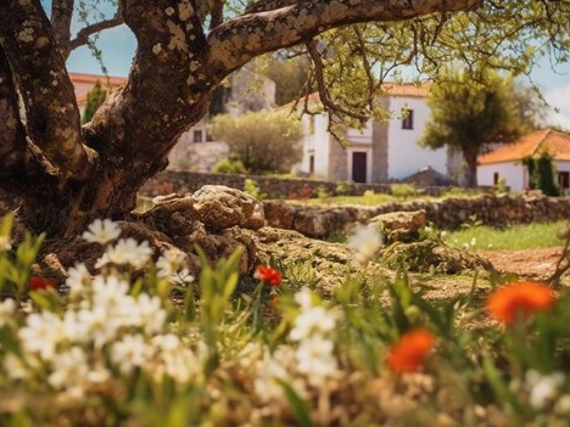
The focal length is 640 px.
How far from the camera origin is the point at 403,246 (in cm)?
726

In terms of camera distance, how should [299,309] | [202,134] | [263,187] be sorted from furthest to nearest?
[202,134] > [263,187] > [299,309]

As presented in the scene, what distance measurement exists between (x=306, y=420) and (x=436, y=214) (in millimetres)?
14562

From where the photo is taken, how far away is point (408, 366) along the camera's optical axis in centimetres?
136

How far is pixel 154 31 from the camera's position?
4.47 metres

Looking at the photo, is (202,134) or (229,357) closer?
(229,357)

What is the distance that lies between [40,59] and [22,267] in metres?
2.55

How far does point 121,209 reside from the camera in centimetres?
517

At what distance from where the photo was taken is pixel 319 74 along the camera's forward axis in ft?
21.4

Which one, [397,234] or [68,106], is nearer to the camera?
[68,106]

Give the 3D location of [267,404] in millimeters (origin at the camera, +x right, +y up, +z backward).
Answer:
(-46, -503, -1682)

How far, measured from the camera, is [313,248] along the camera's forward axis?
22.7 feet

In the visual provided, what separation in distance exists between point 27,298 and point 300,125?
664 cm

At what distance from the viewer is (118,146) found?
196 inches

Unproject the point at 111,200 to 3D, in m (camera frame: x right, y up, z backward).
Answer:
(-1.37, 0.11, -5.05)

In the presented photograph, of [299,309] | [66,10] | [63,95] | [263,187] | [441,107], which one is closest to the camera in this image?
[299,309]

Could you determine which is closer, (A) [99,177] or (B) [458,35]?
(A) [99,177]

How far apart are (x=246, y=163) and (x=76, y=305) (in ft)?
109

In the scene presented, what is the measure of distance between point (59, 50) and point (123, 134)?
784 millimetres

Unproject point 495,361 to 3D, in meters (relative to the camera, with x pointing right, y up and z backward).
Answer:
(0.72, -0.51, -2.19)

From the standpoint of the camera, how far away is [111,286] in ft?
5.66

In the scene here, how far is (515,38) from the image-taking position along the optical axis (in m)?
7.93

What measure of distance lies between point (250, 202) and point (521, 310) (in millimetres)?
5348
